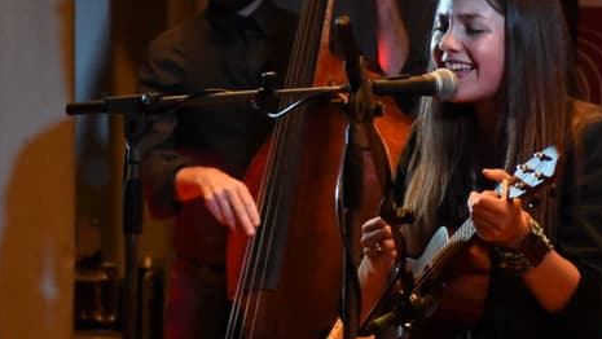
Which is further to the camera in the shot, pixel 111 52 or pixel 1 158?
pixel 111 52

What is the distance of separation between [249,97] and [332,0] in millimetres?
1363

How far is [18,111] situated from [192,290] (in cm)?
60

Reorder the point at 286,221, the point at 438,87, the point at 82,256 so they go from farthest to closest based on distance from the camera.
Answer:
the point at 82,256
the point at 286,221
the point at 438,87

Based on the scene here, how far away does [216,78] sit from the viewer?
23.0 feet

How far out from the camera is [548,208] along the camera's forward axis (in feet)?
16.4

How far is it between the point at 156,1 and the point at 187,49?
1.13m

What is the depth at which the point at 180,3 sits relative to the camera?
804 cm

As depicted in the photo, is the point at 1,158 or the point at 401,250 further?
the point at 1,158

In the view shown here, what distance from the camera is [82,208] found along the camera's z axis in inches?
309

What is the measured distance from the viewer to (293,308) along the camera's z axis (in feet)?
19.3

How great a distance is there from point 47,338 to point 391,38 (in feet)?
3.29

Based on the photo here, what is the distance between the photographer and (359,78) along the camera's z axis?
4.46 m

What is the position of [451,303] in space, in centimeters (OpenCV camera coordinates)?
(24, 22, 489)

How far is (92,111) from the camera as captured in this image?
17.1ft

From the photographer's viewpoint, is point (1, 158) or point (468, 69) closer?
point (468, 69)

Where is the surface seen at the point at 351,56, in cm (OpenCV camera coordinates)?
(7, -16, 442)

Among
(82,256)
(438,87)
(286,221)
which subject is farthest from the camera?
(82,256)

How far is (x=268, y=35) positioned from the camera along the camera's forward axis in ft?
23.7

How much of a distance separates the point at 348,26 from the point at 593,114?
3.32ft

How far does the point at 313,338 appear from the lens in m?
5.85

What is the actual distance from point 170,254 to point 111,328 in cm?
46

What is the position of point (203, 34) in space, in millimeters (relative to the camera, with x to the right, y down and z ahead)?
(-227, -316, 7093)
